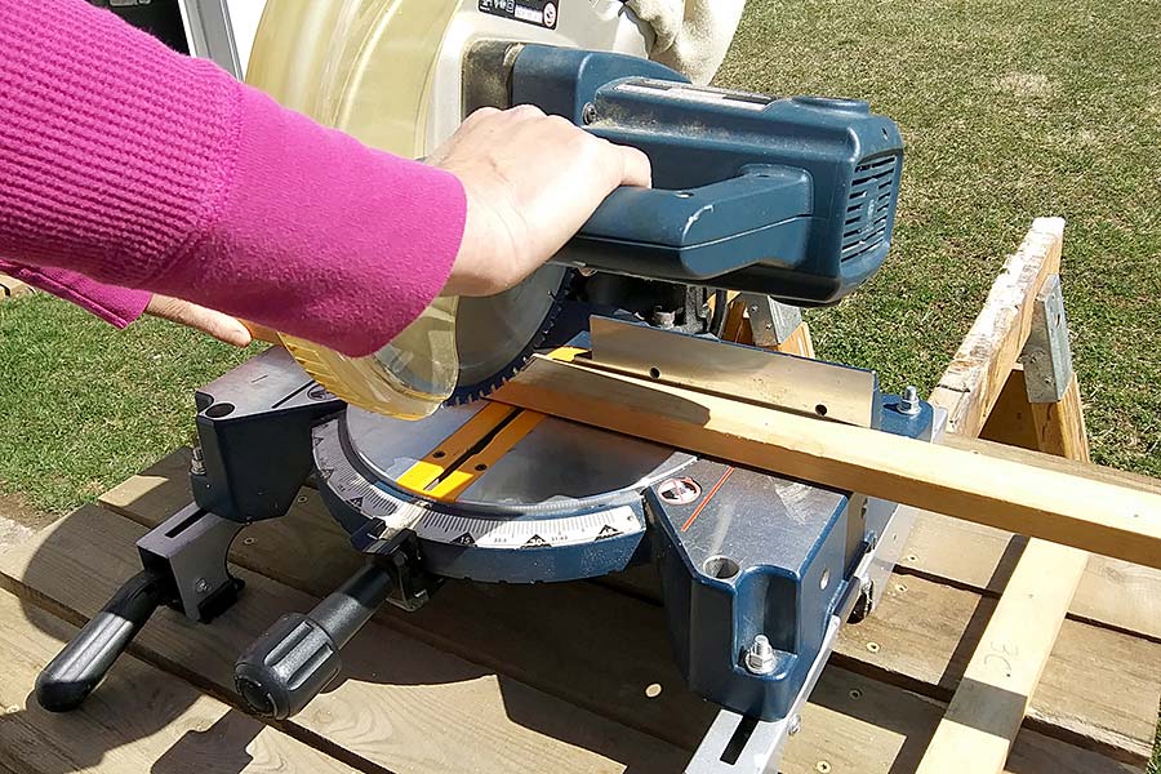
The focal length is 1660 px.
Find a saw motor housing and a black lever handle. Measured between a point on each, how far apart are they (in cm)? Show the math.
Saw motor housing: pixel (716, 176), depth ≈ 93.9 cm
Black lever handle: pixel (307, 646), depth ≈ 91.4 cm
Offset across the image ≈ 34.7 cm
Depth offset = 93.9 - 91.4 = 2.5 cm
Distance = √(offset across the image² + depth offset²) = √(34.7² + 2.5²) = 34.8 cm
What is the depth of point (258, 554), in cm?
120.5
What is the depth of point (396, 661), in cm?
108.2
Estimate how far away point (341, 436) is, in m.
1.061
